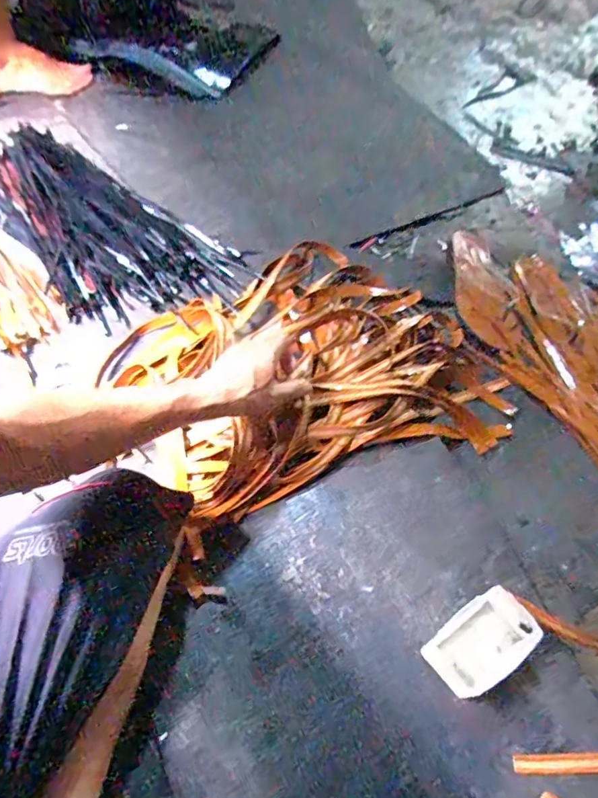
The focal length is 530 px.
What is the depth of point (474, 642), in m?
0.513
